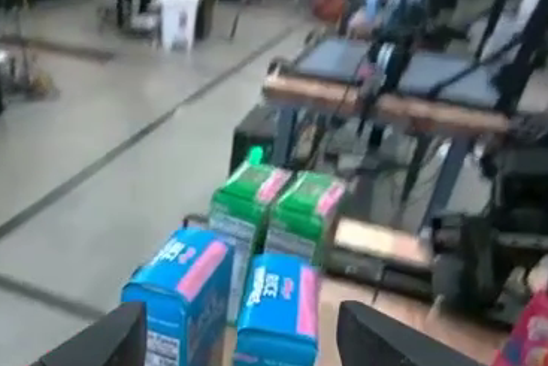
**What move in the plane normal to the approach direction makes the tool tip face the blue cereal box near (x=276, y=348) head-on?
A: right by 2.4 centimetres, up by 7.4 centimetres
B: left by 2.4 centimetres, down by 7.4 centimetres
C: left by 2.4 centimetres, up by 7.4 centimetres
D: right by 2.4 centimetres, down by 7.4 centimetres**
D

**Which way is the green box near (x=299, y=236) from the gripper, left or right?
A: right
B: left**
A

**Quick check: fingertips to the green box near (x=299, y=236), along the approach axis, how far?
A: 48.2 centimetres
B: 23.0 centimetres
C: 101.3 centimetres**
B

